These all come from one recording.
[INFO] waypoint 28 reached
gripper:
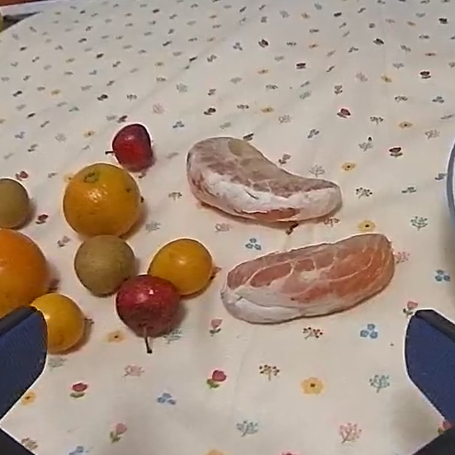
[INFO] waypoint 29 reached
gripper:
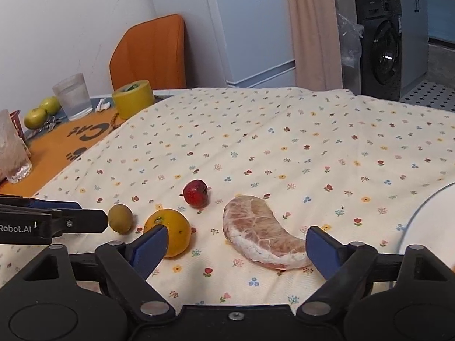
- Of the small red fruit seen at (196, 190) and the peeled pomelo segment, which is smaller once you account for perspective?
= small red fruit
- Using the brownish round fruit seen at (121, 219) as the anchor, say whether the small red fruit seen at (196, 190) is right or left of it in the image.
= right
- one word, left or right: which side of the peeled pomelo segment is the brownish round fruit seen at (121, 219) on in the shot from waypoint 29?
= left
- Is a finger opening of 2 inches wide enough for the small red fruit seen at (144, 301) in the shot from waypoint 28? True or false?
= True.
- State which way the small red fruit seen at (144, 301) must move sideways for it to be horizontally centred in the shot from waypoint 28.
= right
